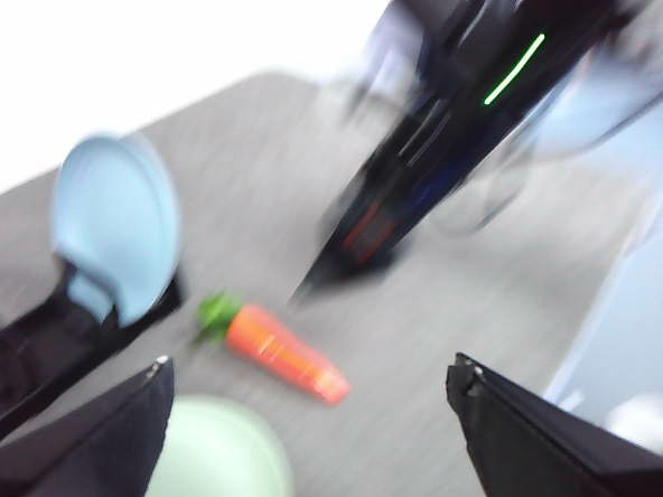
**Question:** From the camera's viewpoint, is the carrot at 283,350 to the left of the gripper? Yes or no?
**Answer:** yes

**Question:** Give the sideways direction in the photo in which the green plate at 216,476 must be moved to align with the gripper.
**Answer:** right

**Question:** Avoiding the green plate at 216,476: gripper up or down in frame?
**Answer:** up

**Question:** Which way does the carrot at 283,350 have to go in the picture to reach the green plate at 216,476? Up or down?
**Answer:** down

